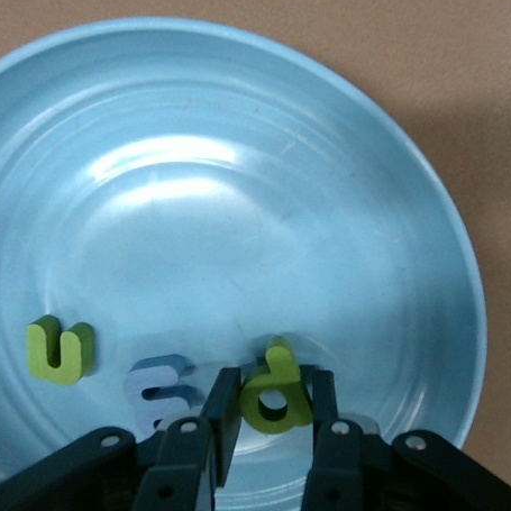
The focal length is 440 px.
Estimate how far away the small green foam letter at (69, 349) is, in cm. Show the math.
Physical size ≈ 2.4 cm
Opposite edges: (27, 349), (93, 349)
Size in the image = 93 - 27 = 66 px
Depth = focal length * physical size / size in the image = 440 * 2.4 / 66 = 16.0 cm
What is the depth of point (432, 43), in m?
0.136
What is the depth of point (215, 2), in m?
0.139
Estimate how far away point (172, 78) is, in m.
0.135
